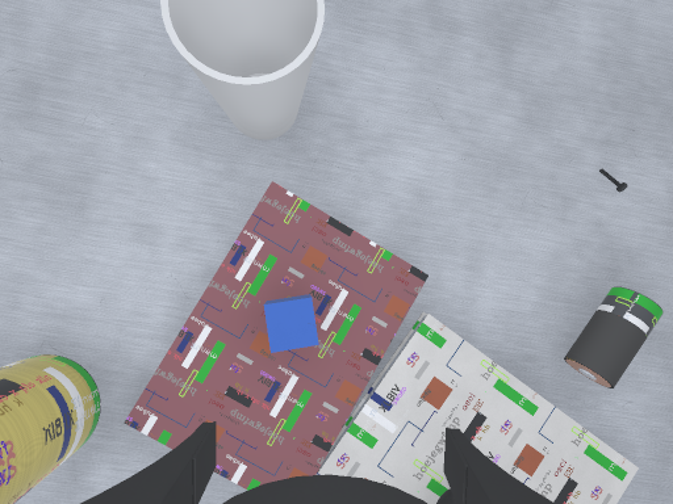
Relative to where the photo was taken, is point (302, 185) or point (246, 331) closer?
point (246, 331)

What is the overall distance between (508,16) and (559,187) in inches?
5.08

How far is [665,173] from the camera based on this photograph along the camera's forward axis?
12.54 inches

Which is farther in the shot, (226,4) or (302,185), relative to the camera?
(302,185)

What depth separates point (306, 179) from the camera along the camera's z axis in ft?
0.96

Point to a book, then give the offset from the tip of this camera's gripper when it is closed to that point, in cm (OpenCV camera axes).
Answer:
[285,389], offset (-3.0, 2.4, 13.2)

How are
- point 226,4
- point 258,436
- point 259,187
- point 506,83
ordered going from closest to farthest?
point 226,4
point 258,436
point 259,187
point 506,83

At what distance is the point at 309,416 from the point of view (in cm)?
27.1

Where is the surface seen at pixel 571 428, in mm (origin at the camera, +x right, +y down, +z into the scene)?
(160, 120, 292)

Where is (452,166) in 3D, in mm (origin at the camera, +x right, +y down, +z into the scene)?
(82, -61, 302)

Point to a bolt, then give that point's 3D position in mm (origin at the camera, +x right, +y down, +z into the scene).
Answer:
[611,179], at (198, -53, 309)

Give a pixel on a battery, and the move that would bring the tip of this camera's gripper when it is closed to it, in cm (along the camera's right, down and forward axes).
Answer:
(614, 336), offset (18.2, -0.8, 14.0)

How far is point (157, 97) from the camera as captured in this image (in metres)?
0.28

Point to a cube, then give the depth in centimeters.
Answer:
[291,323], 24.4 centimeters

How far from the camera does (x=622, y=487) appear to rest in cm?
29.4

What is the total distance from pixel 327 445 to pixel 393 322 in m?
0.09

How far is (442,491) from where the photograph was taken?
0.923 ft

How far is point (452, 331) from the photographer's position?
28.6 cm

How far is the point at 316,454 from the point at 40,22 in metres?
0.33

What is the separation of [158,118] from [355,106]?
0.13 meters

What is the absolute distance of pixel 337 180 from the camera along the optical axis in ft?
0.96
